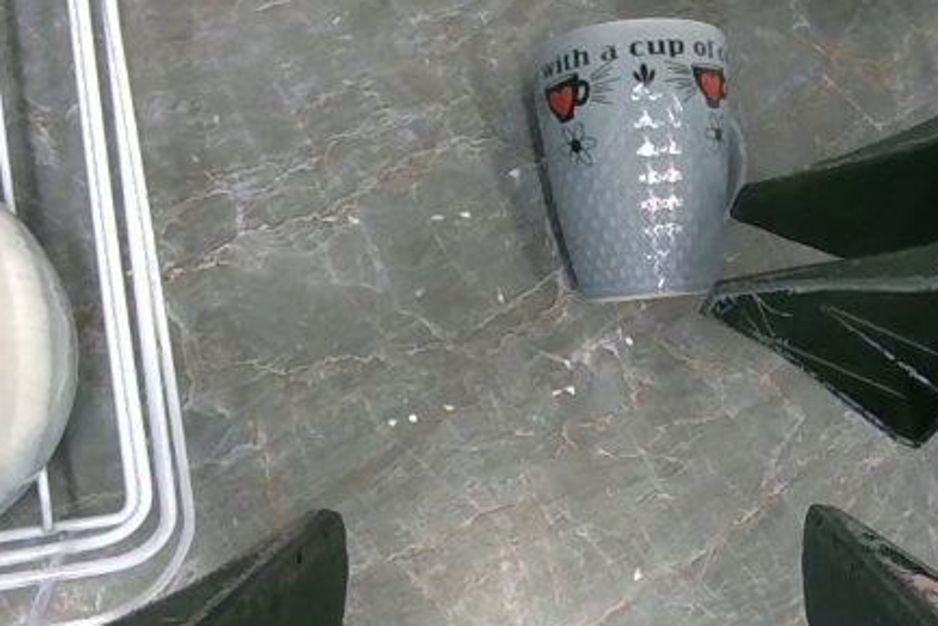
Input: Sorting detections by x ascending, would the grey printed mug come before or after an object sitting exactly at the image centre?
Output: After.
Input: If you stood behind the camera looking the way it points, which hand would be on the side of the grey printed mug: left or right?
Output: Right.
